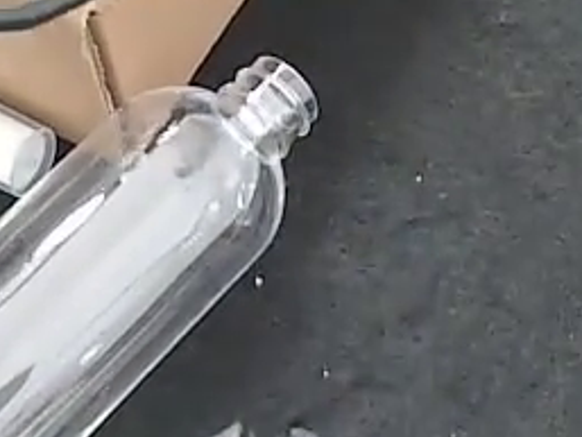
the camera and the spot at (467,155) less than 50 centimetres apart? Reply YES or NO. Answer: YES
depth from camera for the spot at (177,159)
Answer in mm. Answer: 194 millimetres
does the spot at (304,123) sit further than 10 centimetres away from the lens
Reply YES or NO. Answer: YES
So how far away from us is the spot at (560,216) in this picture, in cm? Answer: 21.9 centimetres
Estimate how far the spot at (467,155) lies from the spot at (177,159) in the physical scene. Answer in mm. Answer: 69 millimetres
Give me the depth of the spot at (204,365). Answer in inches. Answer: 8.1 inches
